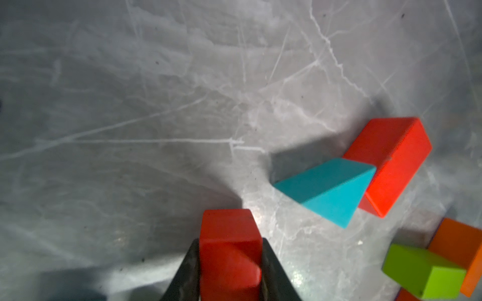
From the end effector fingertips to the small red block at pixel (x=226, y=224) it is 0.018m.
